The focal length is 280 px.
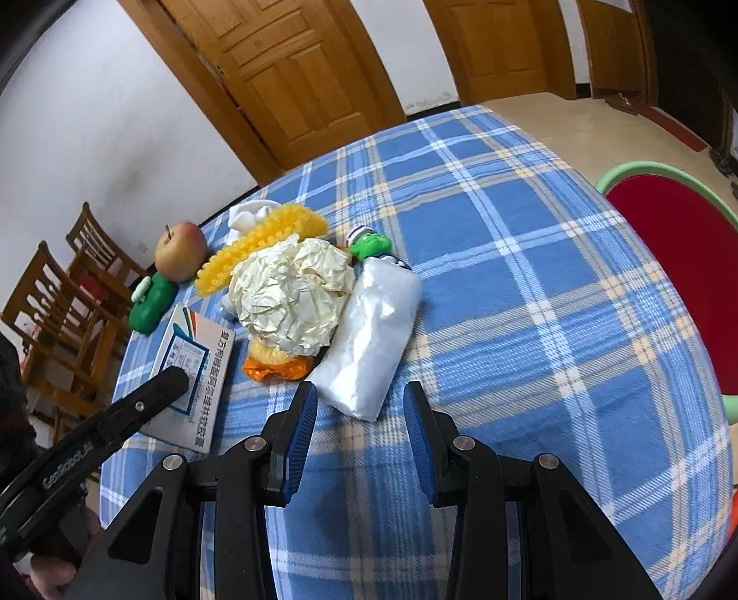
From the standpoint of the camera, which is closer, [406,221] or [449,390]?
[449,390]

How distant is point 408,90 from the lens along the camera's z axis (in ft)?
3.950

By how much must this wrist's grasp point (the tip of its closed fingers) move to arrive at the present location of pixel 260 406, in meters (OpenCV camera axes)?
(-0.062, 0.018, 0.028)

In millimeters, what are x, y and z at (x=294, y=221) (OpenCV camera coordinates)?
(-35, -49, 138)

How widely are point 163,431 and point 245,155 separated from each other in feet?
5.679

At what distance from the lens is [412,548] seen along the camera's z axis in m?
0.088

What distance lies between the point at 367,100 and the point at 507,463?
6.232 ft

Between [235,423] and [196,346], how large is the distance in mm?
55

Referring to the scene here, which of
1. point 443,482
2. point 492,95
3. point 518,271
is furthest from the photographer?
point 492,95

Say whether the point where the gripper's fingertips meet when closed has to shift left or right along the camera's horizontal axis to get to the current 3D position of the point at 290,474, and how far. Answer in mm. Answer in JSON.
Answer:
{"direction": "left", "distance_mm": 22}

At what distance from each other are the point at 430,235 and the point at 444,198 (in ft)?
0.130

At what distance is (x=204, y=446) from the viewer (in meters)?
0.140

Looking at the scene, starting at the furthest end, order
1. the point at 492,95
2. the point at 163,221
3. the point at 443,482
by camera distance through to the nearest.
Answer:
the point at 163,221 → the point at 492,95 → the point at 443,482

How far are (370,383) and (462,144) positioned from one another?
233mm

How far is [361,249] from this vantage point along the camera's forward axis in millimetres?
161

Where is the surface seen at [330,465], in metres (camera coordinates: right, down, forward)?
(-0.015, 0.072, 0.123)

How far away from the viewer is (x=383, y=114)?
4.689 feet

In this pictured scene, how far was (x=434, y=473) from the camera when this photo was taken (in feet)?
0.223

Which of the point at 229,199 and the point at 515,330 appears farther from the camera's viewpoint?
the point at 229,199

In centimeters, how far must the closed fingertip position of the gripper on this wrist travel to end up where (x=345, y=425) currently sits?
1.9

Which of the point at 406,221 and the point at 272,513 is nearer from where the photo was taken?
the point at 272,513

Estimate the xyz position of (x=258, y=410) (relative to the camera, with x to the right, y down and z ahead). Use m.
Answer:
(-0.062, 0.056, 0.156)

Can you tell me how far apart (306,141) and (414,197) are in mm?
1807

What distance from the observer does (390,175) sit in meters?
0.233

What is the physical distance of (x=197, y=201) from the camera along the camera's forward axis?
5.086 ft

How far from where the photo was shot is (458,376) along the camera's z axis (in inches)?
4.83

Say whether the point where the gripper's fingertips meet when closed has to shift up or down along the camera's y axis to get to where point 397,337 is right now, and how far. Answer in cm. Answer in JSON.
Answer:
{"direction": "up", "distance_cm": 2.7}
